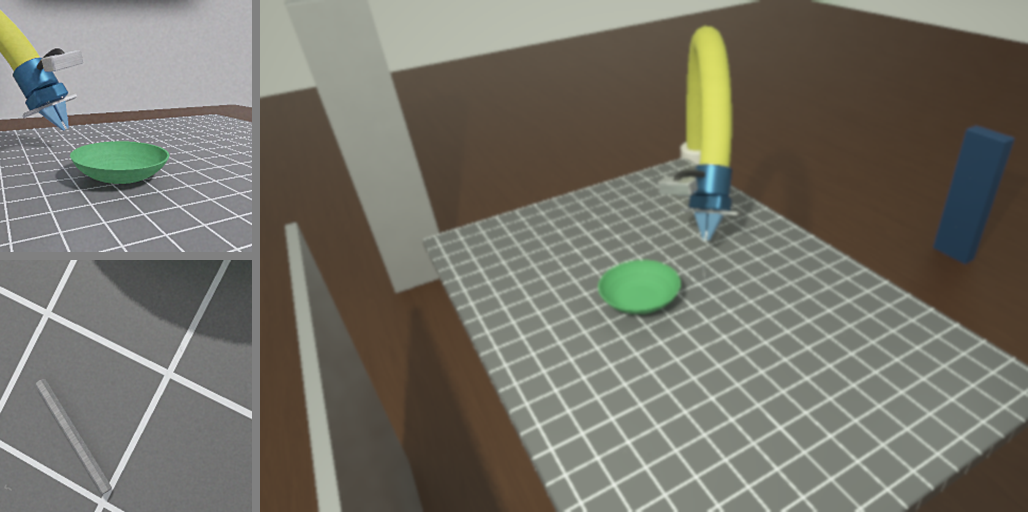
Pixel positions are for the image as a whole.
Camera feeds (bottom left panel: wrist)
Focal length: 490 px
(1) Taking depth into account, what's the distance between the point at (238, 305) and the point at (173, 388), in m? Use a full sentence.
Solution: A string stretched from the point at (238, 305) to the point at (173, 388) would measure 0.034m.
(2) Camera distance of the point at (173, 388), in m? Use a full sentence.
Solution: The camera is separated from the point at (173, 388) by 0.160m.
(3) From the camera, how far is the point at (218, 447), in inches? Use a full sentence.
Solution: The distance from the camera to the point at (218, 447) is 6.1in.
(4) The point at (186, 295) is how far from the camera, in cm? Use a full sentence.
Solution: From the lens, the point at (186, 295) is about 16.2cm away.
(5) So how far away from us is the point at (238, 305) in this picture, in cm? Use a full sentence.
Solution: Looking through the camera, the point at (238, 305) is about 15.9cm away.
